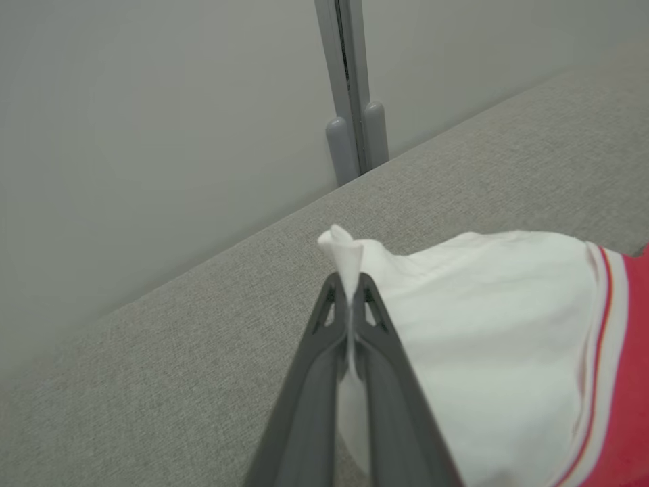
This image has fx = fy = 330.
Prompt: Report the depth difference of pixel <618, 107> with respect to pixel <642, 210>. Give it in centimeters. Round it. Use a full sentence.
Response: The camera's distance to pixel <618, 107> is greater than its distance to pixel <642, 210> by 8 centimeters.

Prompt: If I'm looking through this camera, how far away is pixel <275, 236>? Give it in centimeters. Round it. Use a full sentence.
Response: The distance from the camera to pixel <275, 236> is 26 centimeters.

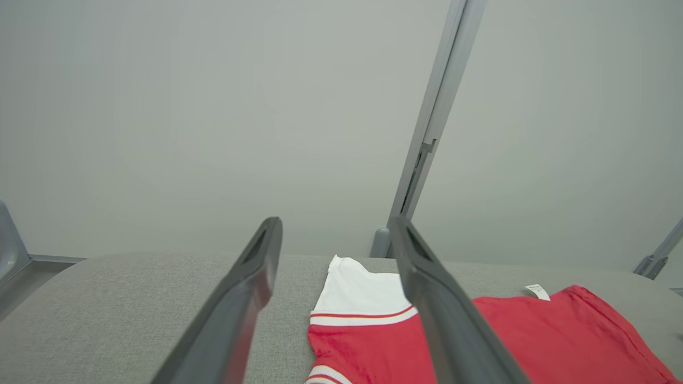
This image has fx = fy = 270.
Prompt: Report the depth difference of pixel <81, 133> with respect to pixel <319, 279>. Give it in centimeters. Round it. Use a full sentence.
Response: The camera's distance to pixel <81, 133> is greater than its distance to pixel <319, 279> by 19 centimeters.

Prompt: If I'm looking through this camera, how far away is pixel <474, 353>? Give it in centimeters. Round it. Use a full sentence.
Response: The distance from the camera to pixel <474, 353> is 5 centimeters.

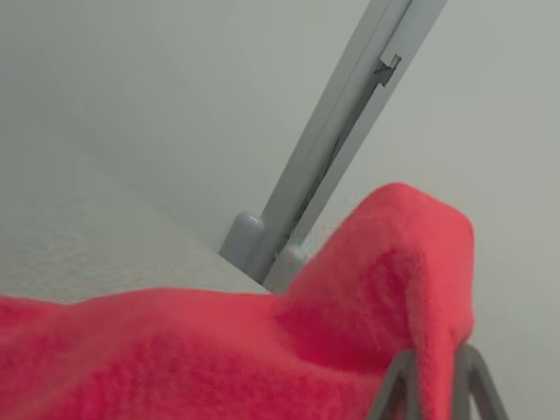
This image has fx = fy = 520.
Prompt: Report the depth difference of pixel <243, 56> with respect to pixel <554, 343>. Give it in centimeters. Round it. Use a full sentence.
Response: The camera's distance to pixel <243, 56> is greater than its distance to pixel <554, 343> by 11 centimeters.

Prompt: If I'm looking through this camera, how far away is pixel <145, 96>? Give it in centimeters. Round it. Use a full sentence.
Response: The distance from the camera to pixel <145, 96> is 75 centimeters.

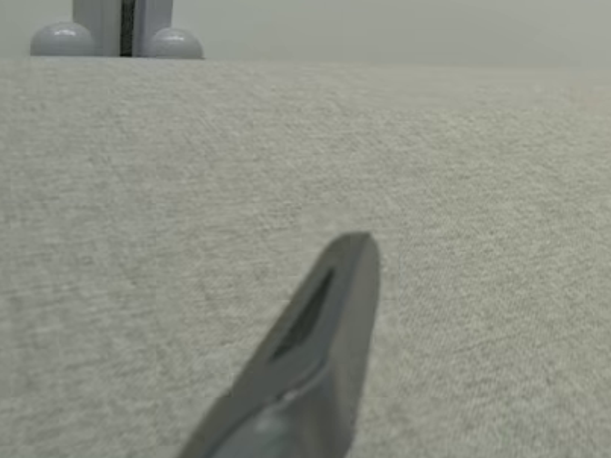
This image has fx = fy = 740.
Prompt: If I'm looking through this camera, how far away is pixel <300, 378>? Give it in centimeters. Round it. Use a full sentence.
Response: The distance from the camera to pixel <300, 378> is 8 centimeters.

